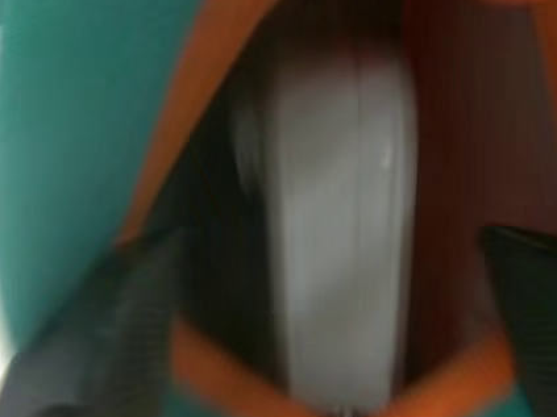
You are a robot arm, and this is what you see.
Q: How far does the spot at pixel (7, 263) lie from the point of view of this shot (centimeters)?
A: 7.3 centimeters
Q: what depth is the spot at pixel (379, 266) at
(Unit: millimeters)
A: 99 millimeters
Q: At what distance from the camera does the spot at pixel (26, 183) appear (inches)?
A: 2.8 inches
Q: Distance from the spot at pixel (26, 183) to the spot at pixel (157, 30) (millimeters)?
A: 28 millimeters
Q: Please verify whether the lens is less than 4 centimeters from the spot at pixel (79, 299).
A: no
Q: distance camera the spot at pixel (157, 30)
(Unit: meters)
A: 0.065 meters
